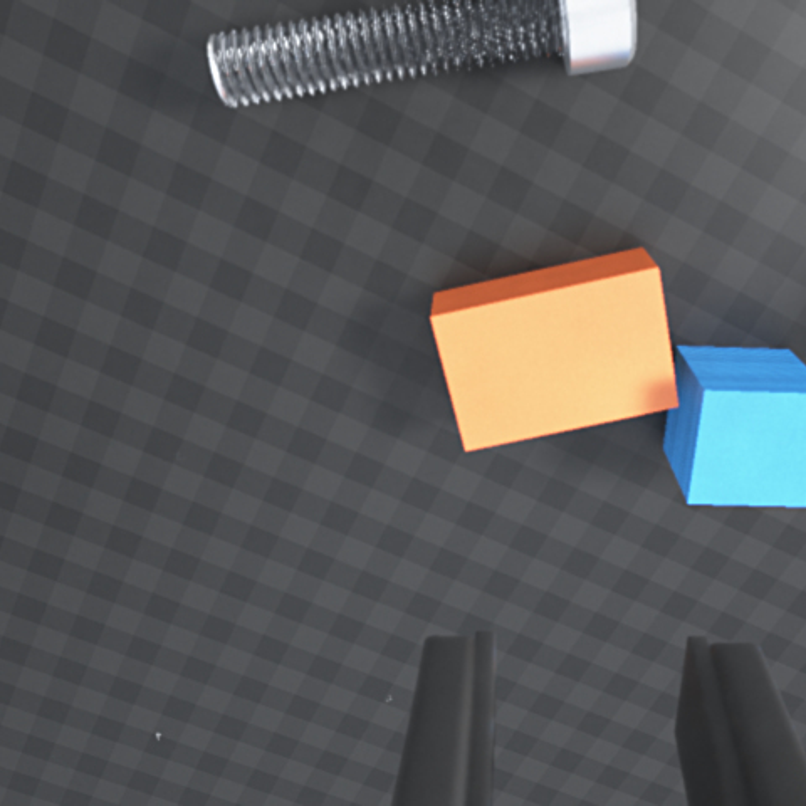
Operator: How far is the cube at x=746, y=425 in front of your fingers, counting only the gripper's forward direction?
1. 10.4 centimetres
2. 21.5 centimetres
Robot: 1
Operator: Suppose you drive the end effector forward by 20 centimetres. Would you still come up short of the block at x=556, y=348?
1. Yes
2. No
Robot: 2
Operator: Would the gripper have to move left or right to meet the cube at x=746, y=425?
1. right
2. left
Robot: 1
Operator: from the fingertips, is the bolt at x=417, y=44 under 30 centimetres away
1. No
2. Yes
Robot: 2
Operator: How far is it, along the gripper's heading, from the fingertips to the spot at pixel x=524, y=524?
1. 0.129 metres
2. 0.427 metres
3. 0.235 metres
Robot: 1
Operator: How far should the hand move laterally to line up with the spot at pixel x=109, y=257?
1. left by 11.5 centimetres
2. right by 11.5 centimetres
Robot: 1
